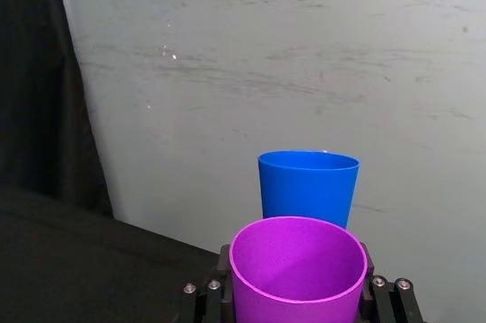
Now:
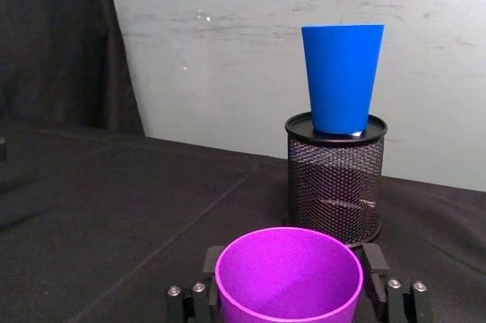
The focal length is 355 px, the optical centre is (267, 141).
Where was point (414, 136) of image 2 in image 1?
[399, 208]
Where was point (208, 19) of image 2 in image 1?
[174, 57]
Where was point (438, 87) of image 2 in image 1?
[428, 159]
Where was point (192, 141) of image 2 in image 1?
[156, 185]
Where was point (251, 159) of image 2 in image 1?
[204, 263]
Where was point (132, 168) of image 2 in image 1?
[56, 275]
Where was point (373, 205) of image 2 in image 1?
out of view
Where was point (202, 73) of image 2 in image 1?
[167, 115]
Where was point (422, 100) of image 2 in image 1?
[410, 171]
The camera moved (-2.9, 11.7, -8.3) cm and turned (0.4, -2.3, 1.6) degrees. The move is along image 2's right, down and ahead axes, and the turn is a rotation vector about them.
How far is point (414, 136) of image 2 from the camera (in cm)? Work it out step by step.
Match in image 1: (399, 208)
Lens distortion: small
With the camera's turn undone = (399, 208) rotated by (-0.4, 2.3, -1.6) degrees = (418, 208)
Parallax in y = 208 - 136 = 72 px
Pixels from centre = 208 - 141 = 67 px
Depth = (focal length * move down - pixels from centre * move ahead) / parallax = (355 * 11.7 - 67 * (-8.3)) / 72 = (4153.5 - (-556.1)) / 72 = 4709.6 / 72 = 65.4 cm
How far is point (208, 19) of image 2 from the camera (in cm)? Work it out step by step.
Match in image 1: (174, 57)
Lens distortion: small
With the camera's turn undone = (174, 57) rotated by (-0.4, 2.3, -1.6) degrees = (187, 63)
Parallax in y = 63 - 19 = 44 px
Pixels from centre = 63 - 141 = -78 px
Depth = (focal length * move down - pixels from centre * move ahead) / parallax = (355 * 11.7 - (-78) * (-8.3)) / 44 = (4153.5 - 647.4) / 44 = 3506.1 / 44 = 79.7 cm
